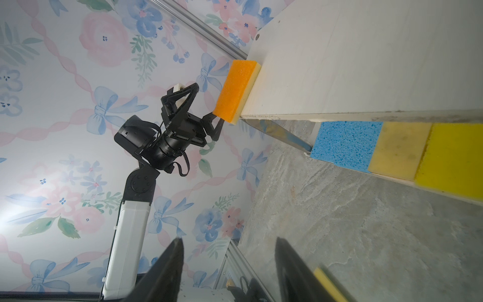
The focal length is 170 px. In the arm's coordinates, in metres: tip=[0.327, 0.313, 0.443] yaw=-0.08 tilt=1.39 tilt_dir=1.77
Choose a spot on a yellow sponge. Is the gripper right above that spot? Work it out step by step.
Yellow sponge: pixel (403, 137)
Where the gripper would land: (455, 297)
Gap right in the picture ≈ 0.093 m, ignoring height (the point only appears left of the landing spot because of the viewpoint)
Gap up in the picture ≈ 0.203 m
Picture right, in the arm's axes = (cos(yaw), sin(yaw)) = (cos(-0.08), sin(-0.08)) = (0.997, -0.080)
Picture up, in the arm's axes = (-sin(yaw), cos(yaw)) = (0.080, 0.997)
Move = gap right × picture right + gap up × picture up = 0.093 × (0.997, -0.080) + 0.203 × (0.080, 0.997) = (0.109, 0.195) m
New position = tip + move = (0.327, 0.313) + (0.109, 0.195) = (0.436, 0.508) m
Length of the move = √(0.109² + 0.195²) = 0.223 m
Lined up (within 0.02 m)? 0.223 ≥ 0.02, so no
